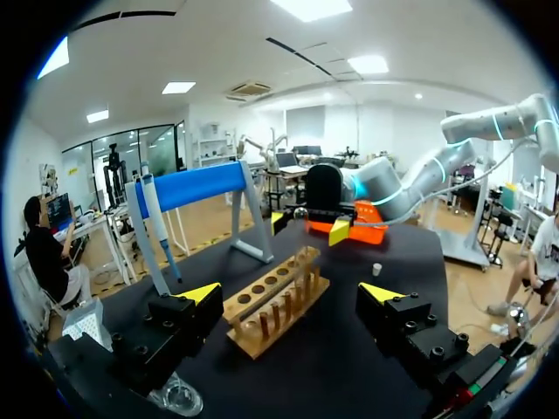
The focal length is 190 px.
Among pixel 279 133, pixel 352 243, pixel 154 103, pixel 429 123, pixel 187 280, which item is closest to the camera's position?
pixel 187 280

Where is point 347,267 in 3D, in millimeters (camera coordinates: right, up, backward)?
(153, -129, -461)

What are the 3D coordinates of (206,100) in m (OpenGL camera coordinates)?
(-2.143, 3.074, -3.773)

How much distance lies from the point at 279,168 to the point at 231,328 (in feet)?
7.515

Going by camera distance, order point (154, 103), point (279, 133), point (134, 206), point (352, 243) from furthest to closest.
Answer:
point (279, 133) > point (154, 103) > point (352, 243) > point (134, 206)

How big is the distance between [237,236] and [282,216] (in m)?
0.309

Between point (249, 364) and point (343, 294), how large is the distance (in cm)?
24.4

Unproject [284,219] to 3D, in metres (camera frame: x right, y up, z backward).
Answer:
(-0.008, -0.002, -0.316)

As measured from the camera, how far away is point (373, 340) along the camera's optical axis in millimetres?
250

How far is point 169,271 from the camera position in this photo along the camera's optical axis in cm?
43.5

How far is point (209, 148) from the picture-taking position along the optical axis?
168.77 inches

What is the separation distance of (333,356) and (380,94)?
16.068ft

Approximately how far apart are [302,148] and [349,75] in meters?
3.187

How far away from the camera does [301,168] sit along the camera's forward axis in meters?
2.520

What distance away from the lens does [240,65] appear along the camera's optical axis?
225.3cm

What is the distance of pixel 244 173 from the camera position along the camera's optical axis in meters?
0.440

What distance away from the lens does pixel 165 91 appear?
2394mm

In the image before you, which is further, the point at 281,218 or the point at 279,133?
the point at 279,133

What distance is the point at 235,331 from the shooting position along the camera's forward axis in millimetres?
251

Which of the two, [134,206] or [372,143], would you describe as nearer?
[134,206]

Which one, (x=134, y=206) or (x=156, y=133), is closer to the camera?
(x=134, y=206)

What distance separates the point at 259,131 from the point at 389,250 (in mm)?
5806

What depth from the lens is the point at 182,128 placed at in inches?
169.39
